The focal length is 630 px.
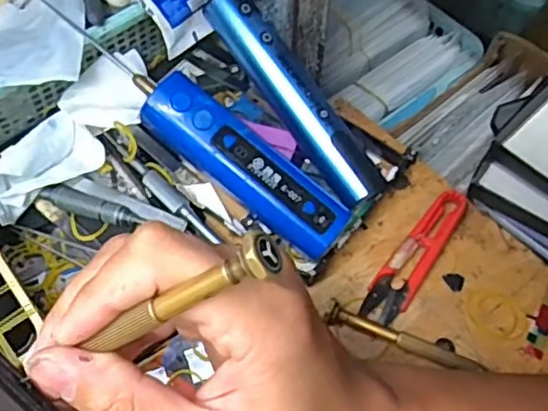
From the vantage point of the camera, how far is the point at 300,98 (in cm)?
37.6

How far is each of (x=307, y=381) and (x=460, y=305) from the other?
0.19 metres

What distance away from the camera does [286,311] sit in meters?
0.19

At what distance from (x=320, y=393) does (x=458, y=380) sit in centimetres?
8.8

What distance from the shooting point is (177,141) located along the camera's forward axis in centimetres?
35.8

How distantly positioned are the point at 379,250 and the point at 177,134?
5.46 inches

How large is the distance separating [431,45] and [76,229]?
0.36m

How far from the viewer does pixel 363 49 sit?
0.58 meters

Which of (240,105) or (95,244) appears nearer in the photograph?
(95,244)

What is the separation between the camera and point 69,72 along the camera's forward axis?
1.157ft

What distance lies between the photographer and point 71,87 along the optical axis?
39.2 cm

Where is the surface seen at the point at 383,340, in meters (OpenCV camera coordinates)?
(0.060, 0.075, 0.353)

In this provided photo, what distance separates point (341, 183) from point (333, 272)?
0.172 ft

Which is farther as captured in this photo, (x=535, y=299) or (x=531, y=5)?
(x=531, y=5)

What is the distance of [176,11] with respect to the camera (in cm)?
38.1

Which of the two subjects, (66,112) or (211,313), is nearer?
(211,313)

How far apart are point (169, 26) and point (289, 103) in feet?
0.28

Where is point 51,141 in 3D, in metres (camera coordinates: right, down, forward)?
(-0.137, -0.039, 0.386)

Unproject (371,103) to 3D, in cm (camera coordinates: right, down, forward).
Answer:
(8.4, -8.9, 55.4)

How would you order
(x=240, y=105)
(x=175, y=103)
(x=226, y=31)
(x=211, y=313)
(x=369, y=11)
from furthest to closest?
(x=369, y=11) > (x=240, y=105) > (x=226, y=31) > (x=175, y=103) > (x=211, y=313)

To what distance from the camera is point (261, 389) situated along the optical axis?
0.20 meters

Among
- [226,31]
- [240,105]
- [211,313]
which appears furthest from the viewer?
[240,105]

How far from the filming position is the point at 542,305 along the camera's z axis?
364 millimetres
